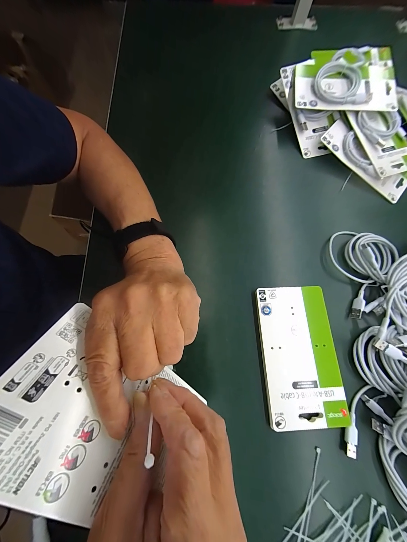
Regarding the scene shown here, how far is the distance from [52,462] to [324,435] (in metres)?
0.307

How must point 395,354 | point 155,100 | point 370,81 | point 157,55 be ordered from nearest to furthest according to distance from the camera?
point 395,354
point 370,81
point 155,100
point 157,55

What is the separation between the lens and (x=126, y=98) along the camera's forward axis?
0.464 meters

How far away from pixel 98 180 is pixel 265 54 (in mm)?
597

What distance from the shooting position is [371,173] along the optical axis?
1.135 feet

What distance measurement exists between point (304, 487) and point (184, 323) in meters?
0.268

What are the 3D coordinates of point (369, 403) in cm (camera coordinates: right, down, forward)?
(21.7, 17.3, 25.8)

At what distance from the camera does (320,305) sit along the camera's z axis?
291 millimetres

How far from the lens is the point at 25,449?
0.357 ft

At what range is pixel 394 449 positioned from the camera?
0.242 m

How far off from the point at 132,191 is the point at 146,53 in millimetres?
723

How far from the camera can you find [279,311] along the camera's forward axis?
28.9 centimetres

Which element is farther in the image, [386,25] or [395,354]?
[386,25]

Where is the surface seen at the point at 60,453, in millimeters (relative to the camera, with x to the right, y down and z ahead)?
(-83, 107, 118)

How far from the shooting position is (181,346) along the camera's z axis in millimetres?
154

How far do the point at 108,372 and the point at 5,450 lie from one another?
0.055m

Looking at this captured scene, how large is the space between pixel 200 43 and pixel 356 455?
0.940 m

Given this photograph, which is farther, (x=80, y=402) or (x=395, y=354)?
(x=395, y=354)

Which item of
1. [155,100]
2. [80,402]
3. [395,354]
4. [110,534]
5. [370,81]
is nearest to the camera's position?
[110,534]

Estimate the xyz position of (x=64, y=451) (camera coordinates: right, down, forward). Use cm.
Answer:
(-8.2, 10.7, 11.9)

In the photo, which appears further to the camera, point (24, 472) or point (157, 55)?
point (157, 55)

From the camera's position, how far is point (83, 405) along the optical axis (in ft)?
0.435

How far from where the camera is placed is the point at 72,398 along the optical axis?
130 millimetres
